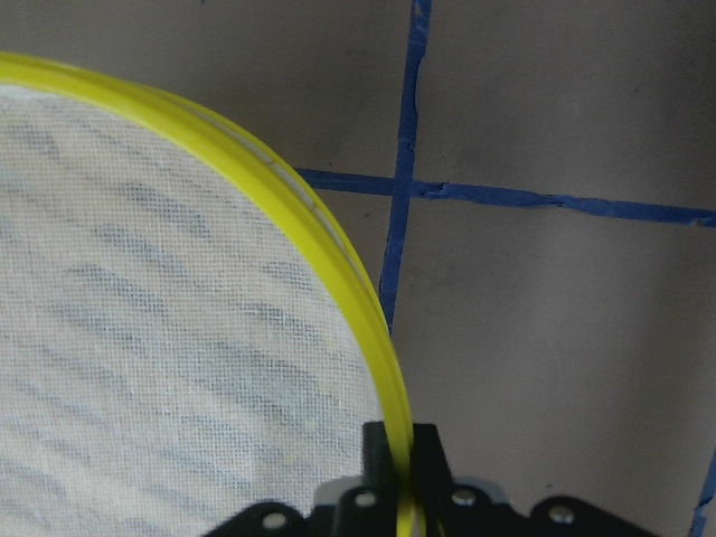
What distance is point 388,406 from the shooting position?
135 mm

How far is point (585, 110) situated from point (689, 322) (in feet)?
0.488

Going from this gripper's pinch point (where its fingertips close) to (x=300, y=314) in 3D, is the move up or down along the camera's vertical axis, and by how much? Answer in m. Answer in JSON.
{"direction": "up", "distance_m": 0.043}

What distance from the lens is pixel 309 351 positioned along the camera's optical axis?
0.162 metres

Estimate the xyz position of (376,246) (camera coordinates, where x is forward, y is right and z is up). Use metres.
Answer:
(0.300, 0.009, 0.013)

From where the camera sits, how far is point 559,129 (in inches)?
11.32

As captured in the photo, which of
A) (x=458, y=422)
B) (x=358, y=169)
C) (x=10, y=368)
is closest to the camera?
(x=10, y=368)

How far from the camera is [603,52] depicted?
0.279 m

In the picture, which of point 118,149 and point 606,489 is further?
point 606,489

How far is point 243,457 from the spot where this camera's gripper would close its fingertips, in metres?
0.053

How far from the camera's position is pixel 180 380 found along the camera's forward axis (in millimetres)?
171

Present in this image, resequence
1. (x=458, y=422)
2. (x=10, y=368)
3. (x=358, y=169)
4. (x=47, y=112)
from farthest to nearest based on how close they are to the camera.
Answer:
(x=458, y=422) → (x=358, y=169) → (x=10, y=368) → (x=47, y=112)

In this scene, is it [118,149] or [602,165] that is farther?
[602,165]

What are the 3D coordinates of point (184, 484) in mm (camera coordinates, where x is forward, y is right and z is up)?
(176, -60, -73)

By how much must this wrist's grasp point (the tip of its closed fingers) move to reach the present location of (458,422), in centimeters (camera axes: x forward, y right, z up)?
(17.0, 5.0, -4.0)

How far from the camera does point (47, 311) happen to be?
0.540ft

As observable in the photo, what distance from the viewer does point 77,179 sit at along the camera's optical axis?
15.3 centimetres

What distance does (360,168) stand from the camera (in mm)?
288

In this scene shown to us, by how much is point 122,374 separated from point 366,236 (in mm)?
160

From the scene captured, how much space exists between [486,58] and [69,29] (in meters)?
0.216

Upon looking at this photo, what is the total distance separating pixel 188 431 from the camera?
0.173 meters

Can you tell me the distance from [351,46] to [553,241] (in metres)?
0.157

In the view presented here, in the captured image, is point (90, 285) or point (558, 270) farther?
point (558, 270)

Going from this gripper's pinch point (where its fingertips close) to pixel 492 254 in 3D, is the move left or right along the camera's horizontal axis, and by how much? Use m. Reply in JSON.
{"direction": "right", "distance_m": 0.065}

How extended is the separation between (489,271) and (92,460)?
221 millimetres

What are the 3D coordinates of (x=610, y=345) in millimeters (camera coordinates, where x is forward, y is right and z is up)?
(322, 155, -47)
